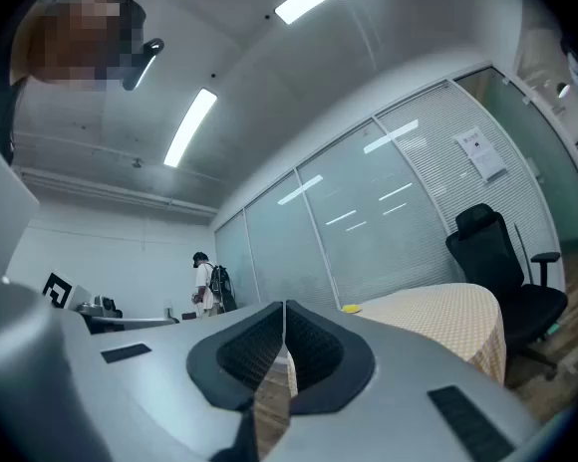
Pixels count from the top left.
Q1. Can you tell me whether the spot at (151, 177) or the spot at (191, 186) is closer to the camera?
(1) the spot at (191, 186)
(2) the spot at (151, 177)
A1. (2)

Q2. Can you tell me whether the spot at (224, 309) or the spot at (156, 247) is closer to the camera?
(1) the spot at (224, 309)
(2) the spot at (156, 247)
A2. (1)

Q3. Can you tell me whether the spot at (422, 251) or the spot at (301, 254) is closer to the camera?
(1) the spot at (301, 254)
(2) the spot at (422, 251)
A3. (2)

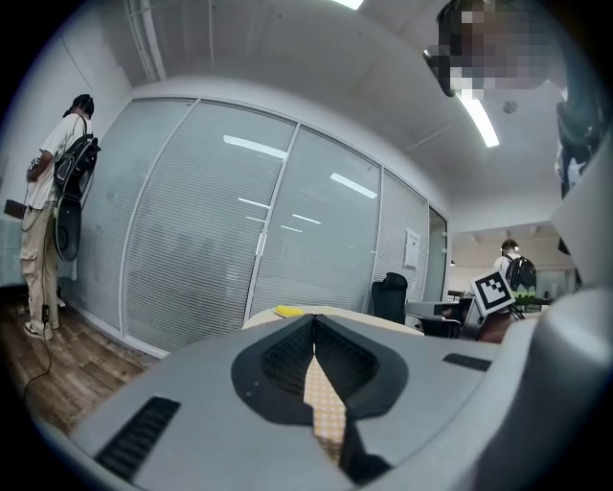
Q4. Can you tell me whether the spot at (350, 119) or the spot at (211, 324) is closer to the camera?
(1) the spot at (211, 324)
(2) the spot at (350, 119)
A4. (1)

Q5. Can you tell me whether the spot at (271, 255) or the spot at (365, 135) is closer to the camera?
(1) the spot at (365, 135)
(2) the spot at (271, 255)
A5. (2)

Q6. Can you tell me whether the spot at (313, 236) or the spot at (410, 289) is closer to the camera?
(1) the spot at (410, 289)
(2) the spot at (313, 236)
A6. (2)

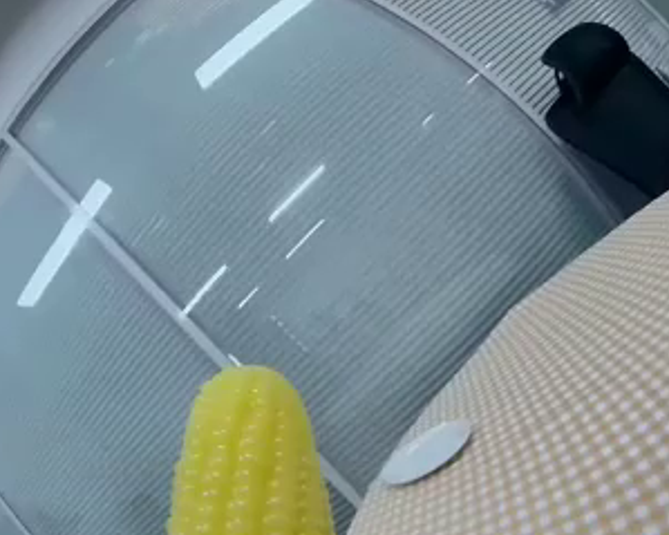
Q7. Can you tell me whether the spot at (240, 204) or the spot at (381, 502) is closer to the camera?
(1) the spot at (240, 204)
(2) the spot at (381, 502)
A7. (2)

